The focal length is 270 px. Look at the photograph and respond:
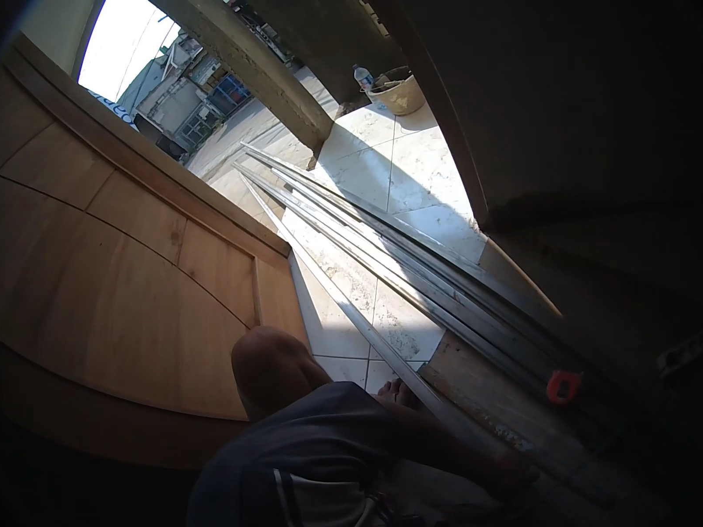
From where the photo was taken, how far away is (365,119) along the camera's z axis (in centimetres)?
147.5

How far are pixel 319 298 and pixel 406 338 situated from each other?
375mm

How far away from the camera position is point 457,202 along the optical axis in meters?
0.82

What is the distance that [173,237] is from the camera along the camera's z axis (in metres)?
0.62

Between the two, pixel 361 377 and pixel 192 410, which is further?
pixel 361 377

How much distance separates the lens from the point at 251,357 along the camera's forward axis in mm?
388

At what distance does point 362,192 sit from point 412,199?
26.0cm

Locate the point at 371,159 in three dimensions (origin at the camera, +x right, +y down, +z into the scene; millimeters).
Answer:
(97, -502, 1240)

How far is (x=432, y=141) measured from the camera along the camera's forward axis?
106.0cm

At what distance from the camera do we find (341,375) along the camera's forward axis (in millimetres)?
769

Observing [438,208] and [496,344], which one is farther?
[438,208]

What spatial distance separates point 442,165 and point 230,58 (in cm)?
130.3

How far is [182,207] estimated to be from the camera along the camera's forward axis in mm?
706

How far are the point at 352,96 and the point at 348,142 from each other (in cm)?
81.0

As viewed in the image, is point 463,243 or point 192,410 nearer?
point 192,410

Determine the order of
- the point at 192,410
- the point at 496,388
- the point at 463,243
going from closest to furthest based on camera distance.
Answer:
the point at 192,410 → the point at 496,388 → the point at 463,243

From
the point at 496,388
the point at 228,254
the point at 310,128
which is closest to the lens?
the point at 496,388

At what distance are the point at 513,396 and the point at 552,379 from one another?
10.9cm

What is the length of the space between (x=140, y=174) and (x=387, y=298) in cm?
84.3

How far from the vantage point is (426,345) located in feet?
2.20

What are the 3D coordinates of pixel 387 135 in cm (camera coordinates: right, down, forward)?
(17.8, -65.1, 126.0)

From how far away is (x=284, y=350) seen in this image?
41.4 cm

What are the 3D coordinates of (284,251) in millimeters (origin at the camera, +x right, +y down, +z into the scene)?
(-292, -52, 1157)
